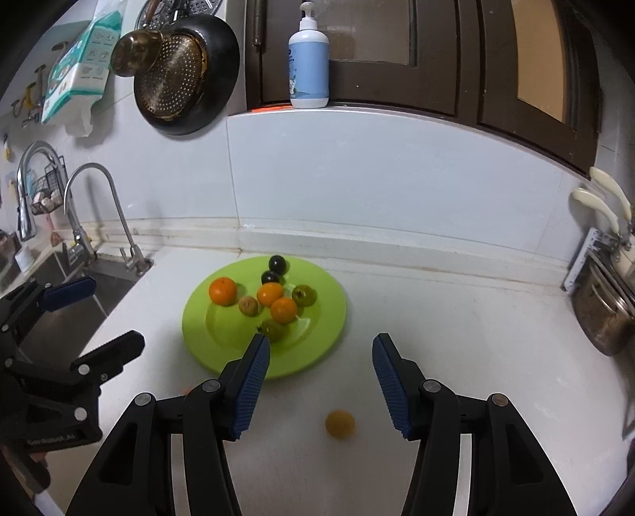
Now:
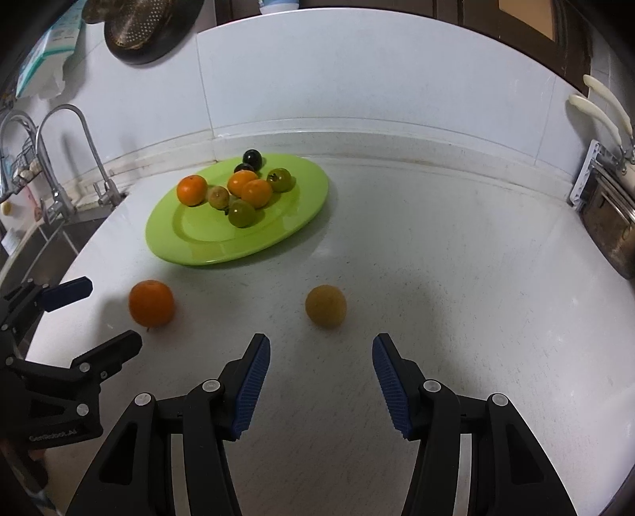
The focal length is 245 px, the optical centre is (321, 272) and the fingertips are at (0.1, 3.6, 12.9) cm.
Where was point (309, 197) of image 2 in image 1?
[329, 320]
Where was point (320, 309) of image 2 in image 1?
[336, 430]
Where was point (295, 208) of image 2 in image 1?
[316, 329]
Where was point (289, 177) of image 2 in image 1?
[311, 294]
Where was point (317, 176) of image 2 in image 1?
[336, 293]
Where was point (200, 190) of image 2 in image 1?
[230, 295]
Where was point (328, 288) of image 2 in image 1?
[343, 415]
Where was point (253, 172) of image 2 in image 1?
[279, 284]
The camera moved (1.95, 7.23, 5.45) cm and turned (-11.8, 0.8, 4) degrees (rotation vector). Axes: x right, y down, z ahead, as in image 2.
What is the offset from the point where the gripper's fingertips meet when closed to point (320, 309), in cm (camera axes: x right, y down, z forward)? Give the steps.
Match in image 1: (336, 430)
Lens distortion: too large to triangulate
Estimated depth ≈ 15.2 cm
Right of the camera = (x − centre x) × depth ÷ focal length = (320 − 321) × 15.2 ÷ 245 = -0.1 cm
Down from the camera = (y − centre y) × depth ÷ focal length = (309 − 272) × 15.2 ÷ 245 = 2.3 cm
From the fingertips = (right, down, depth) − fingertips = (-0.1, 2.3, 15.2) − (0.1, 3.6, 12.9) = (-0.2, -1.3, 2.3) cm
Between the fingers? no
